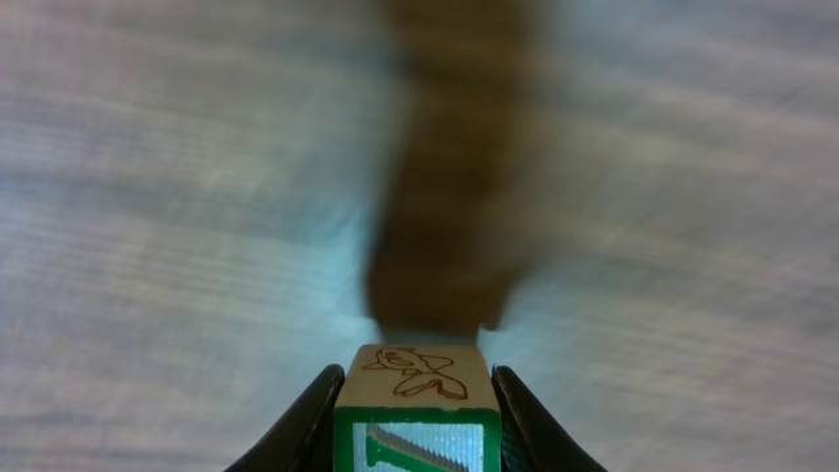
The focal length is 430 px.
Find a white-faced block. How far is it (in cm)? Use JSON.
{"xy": [417, 414], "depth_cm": 7.4}
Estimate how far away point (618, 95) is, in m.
0.078
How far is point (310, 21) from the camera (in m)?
0.077
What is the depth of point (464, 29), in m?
0.075
